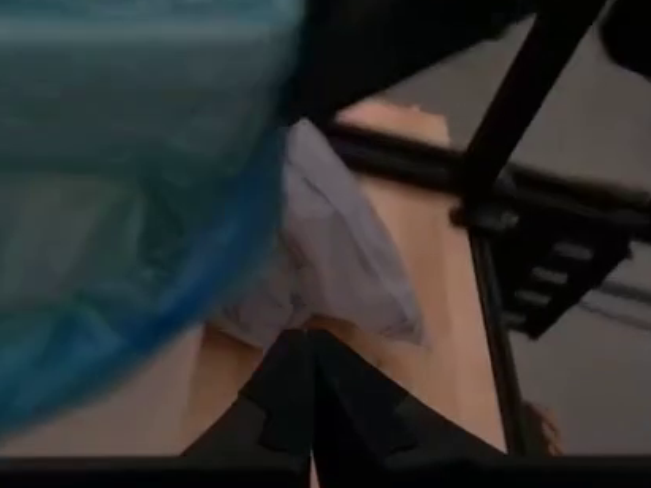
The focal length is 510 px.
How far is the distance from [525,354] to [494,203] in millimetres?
1043

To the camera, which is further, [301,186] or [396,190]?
[396,190]

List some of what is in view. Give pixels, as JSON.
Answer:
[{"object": "bin", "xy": [26, 213]}]

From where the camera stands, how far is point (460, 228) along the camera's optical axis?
57.1 cm

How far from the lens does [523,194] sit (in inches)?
23.80

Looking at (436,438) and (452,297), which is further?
(452,297)

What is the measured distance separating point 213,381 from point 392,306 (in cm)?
14.0

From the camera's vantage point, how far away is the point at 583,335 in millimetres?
1620

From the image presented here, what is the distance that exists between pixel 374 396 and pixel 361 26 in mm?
99

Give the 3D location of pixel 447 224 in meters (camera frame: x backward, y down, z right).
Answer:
(-0.571, -0.021, 0.129)

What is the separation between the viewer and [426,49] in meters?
0.162

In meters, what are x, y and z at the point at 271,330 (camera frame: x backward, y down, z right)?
(-0.380, 0.065, -0.041)

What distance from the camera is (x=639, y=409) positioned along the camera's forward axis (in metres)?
1.457

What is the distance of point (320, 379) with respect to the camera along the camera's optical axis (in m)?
0.082

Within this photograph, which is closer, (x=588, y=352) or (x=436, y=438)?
(x=436, y=438)

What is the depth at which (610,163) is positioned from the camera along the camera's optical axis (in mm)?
2424

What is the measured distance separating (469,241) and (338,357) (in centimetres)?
49.3

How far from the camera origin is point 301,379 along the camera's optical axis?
0.079m
